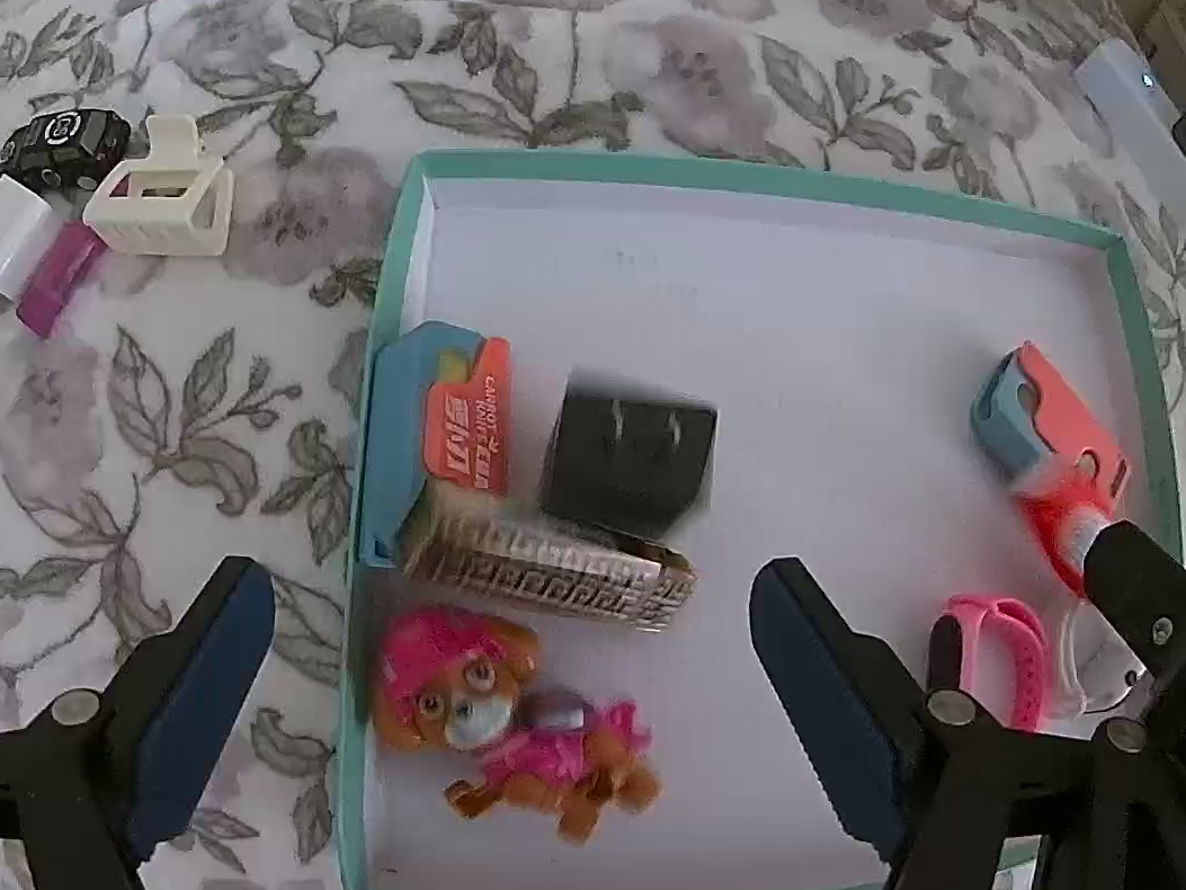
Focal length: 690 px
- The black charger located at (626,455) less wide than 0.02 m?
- No.
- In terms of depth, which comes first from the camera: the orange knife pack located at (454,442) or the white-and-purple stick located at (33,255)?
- The orange knife pack.
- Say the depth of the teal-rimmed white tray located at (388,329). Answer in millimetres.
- About 203 mm.
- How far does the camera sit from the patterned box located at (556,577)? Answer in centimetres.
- About 16.9 cm.
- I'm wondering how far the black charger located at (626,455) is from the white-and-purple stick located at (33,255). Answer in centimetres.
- About 24.7 cm.
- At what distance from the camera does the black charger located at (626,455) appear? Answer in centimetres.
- About 15.7 cm.
